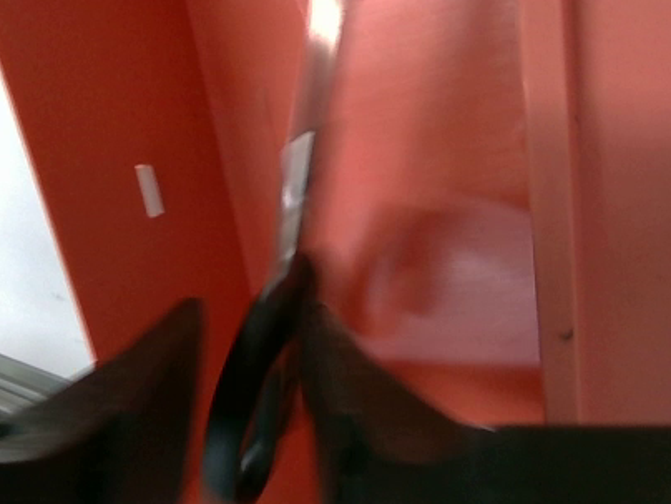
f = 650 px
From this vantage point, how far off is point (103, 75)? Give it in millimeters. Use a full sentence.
In camera coordinates, point (103, 75) has a depth of 161 mm.
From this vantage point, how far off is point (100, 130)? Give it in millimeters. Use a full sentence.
In camera coordinates, point (100, 130) has a depth of 161 mm.
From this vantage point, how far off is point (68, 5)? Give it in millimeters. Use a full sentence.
In camera coordinates, point (68, 5) has a depth of 151 mm.
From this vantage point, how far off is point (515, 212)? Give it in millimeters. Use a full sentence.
In camera coordinates, point (515, 212) has a depth of 163 mm.
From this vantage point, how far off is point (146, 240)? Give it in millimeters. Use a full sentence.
In camera coordinates, point (146, 240) has a depth of 177 mm.
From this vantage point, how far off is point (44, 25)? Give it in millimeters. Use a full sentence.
In camera coordinates, point (44, 25) has a depth of 146 mm.
